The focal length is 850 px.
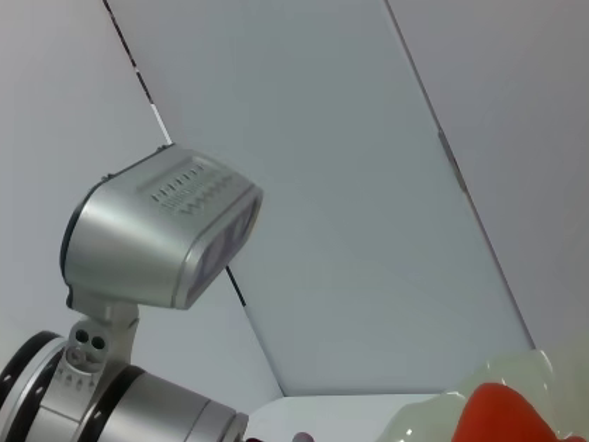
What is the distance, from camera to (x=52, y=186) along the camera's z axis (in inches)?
34.63

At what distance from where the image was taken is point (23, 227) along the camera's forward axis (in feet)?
2.827

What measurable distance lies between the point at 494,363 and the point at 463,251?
4.54 inches

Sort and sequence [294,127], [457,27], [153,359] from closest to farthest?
[457,27] < [294,127] < [153,359]

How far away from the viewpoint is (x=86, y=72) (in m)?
0.908

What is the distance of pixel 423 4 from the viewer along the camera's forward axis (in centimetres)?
59.5

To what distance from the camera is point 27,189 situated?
0.867 m

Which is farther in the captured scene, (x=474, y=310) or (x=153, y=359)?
(x=153, y=359)

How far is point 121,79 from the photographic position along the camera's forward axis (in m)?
0.928

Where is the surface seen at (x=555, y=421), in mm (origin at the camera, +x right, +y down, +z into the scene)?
(164, 126, 533)

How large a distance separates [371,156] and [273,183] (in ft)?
0.498

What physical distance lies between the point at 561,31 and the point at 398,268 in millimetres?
265

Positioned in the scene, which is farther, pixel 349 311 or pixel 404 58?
pixel 349 311

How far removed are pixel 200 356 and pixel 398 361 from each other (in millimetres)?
257

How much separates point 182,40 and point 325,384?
0.381 m

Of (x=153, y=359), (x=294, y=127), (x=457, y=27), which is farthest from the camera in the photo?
(x=153, y=359)

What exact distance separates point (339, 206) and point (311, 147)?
0.058 metres

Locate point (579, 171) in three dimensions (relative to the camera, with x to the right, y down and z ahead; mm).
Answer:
(183, -32, 546)

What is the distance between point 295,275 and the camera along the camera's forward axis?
851 millimetres

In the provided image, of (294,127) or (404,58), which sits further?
(294,127)

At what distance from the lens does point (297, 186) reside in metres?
0.791

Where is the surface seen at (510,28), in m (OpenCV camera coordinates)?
(0.138, -0.122, 0.548)

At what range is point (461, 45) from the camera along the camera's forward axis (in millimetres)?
583
